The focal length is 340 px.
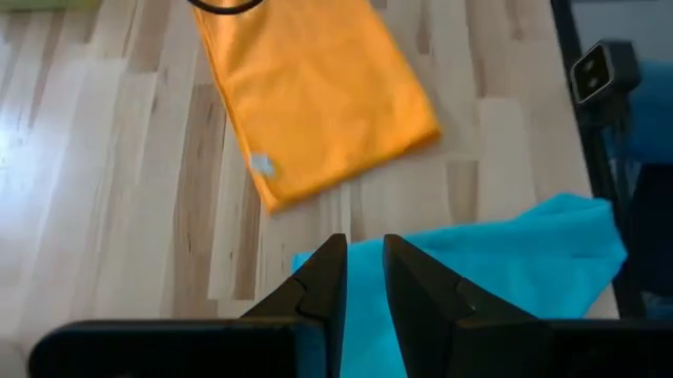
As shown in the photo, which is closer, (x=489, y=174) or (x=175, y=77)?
(x=489, y=174)

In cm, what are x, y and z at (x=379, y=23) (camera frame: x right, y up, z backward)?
(4.6, 19.1, -38.4)

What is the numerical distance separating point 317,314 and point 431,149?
30.7 centimetres

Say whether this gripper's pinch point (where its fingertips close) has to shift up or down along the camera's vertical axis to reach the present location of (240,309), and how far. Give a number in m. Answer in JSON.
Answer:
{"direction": "down", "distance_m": 0.089}

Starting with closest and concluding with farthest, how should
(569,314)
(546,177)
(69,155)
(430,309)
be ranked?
1. (430,309)
2. (569,314)
3. (546,177)
4. (69,155)

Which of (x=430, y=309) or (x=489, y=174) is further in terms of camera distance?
(x=489, y=174)

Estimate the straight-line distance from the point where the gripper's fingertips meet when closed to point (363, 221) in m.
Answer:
0.218

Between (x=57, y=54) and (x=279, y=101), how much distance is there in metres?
0.288

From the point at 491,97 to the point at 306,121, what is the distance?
0.641 ft

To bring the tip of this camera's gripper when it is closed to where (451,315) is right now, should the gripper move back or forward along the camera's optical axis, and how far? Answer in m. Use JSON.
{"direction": "back", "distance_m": 0.050}

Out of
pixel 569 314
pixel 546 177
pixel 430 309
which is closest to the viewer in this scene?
pixel 430 309

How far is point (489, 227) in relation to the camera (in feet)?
0.966

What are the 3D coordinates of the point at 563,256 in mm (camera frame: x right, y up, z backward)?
(193, -56, -291)

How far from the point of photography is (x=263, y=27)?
0.398m

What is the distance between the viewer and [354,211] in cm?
33.0

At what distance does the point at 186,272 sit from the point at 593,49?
0.437 metres

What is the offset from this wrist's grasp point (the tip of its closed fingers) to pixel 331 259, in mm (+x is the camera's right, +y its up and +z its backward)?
(-12, 2, 25)

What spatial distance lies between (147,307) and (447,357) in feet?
1.094

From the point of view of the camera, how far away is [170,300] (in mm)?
317

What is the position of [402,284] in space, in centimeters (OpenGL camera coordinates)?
(1.6, -2.3, -8.5)

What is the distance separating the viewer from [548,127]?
0.341 m

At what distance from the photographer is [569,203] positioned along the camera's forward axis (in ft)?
1.020

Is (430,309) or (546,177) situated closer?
(430,309)

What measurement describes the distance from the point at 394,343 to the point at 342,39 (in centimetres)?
32.0

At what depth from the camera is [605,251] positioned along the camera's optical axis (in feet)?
0.968

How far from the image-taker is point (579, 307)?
10.99 inches

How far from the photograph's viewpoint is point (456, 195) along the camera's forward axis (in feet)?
1.075
